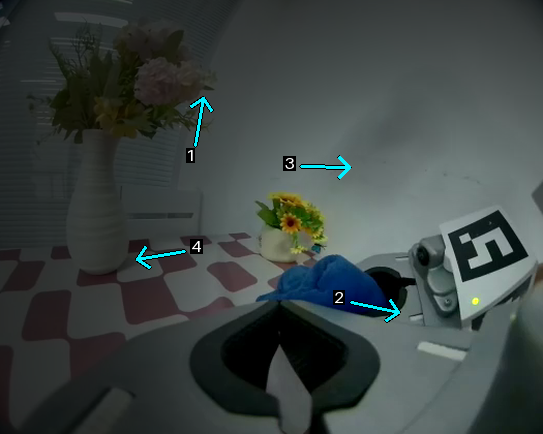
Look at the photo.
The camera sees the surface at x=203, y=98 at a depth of 58.5 centimetres.
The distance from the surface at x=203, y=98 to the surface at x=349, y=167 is 68.3 centimetres.
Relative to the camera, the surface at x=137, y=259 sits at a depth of 22.2 centimetres.
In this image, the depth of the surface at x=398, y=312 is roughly 9.3 centimetres.
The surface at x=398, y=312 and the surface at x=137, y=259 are 36.4 centimetres apart.
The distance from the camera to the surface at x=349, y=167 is 39.8 centimetres.
